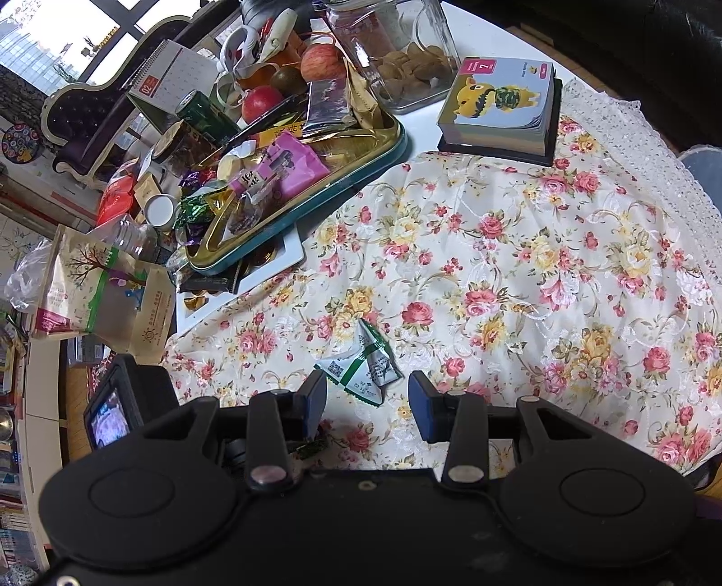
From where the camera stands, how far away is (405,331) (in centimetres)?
28.5

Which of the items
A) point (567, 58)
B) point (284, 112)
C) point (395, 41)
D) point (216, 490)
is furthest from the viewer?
point (567, 58)

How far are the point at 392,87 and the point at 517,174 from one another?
0.618ft

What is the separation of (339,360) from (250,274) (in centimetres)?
16.9

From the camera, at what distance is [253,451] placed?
63 mm

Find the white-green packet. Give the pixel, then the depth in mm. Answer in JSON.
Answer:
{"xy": [361, 365], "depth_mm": 259}

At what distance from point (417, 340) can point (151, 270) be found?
39.6 cm

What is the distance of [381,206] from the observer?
0.322 meters

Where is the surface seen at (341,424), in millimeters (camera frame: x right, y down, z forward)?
(-25, 114, 284)

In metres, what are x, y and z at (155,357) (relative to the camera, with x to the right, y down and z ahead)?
(-0.312, 0.089, 0.416)

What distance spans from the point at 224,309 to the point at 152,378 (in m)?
0.228

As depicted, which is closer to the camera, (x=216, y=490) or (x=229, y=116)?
(x=216, y=490)

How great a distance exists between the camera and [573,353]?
0.221 meters

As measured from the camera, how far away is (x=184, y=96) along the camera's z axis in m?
0.459

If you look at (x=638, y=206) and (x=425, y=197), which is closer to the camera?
(x=638, y=206)

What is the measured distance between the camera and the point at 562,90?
289 millimetres

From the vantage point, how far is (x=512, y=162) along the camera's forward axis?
29.4 centimetres

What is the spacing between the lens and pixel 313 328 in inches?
12.97
